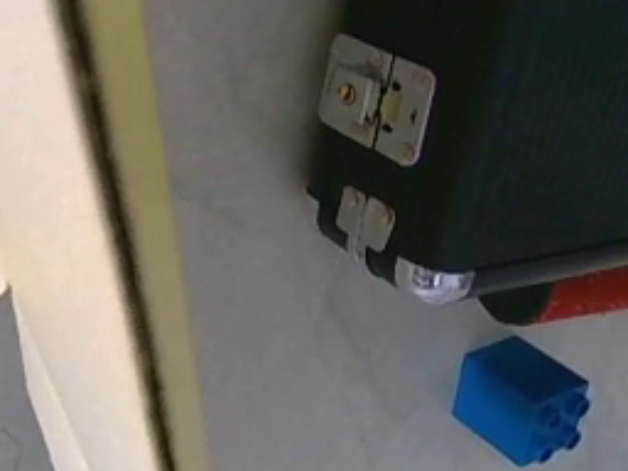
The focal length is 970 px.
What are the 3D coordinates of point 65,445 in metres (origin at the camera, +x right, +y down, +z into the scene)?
(-0.075, 0.063, 0.284)

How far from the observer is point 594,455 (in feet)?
1.72

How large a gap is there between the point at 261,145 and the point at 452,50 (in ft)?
0.23

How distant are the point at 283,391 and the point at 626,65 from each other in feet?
0.52

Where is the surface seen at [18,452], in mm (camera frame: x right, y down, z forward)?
(-89, 66, 284)

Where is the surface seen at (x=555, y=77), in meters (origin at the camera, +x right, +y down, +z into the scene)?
(0.061, -0.041, 0.255)

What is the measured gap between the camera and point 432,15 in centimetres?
24.9

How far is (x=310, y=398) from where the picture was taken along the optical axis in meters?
0.36

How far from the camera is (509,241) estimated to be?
0.28 meters

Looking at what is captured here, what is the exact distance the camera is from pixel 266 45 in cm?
27.6

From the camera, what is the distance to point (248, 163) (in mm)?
291

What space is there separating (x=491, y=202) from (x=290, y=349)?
4.22 inches

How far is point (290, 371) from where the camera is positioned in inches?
13.61

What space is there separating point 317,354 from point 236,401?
3.5 centimetres

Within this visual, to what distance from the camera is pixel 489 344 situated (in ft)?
1.36

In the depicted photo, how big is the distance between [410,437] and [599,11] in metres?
0.21

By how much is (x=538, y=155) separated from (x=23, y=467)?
0.577 feet

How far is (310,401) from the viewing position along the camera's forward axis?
1.180ft
